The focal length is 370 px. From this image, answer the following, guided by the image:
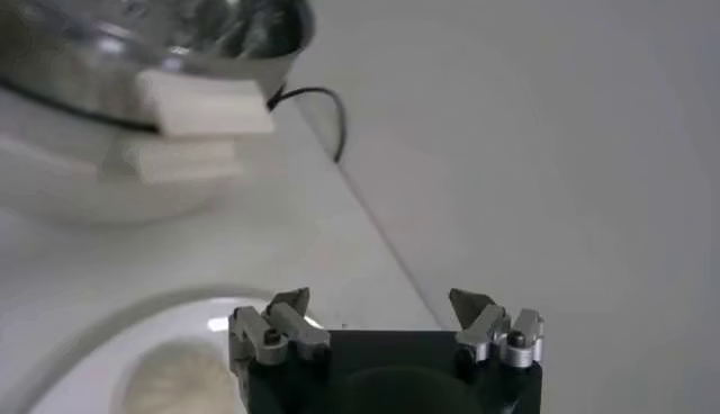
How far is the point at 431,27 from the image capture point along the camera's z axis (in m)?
0.487

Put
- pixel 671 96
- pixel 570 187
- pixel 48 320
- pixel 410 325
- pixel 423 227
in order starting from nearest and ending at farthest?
1. pixel 48 320
2. pixel 671 96
3. pixel 570 187
4. pixel 410 325
5. pixel 423 227

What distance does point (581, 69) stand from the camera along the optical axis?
1.249ft

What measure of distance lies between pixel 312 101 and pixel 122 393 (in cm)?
45.6

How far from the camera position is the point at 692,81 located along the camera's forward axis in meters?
0.325

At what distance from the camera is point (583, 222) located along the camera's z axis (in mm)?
411

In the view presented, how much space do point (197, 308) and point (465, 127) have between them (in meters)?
0.376

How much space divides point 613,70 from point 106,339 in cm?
50.6

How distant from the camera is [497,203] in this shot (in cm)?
47.7

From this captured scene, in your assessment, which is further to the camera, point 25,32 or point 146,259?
point 146,259

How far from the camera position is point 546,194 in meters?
0.433

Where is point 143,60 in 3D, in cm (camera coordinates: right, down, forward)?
(-14.2, -9.8, 23.9)

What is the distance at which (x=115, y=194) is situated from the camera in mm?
352

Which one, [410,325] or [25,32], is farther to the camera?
[410,325]

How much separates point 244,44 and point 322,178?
0.221m

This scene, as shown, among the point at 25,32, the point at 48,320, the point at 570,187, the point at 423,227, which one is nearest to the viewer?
the point at 25,32

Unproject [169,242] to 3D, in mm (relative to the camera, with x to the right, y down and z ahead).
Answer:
(-190, 30, 362)

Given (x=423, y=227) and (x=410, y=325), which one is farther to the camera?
(x=423, y=227)

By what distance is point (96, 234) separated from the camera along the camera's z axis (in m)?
0.329

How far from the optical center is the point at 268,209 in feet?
1.468

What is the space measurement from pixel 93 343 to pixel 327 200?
0.303 metres

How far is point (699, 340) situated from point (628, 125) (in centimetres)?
22.0

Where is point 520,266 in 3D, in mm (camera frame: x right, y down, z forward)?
(199, 69, 474)
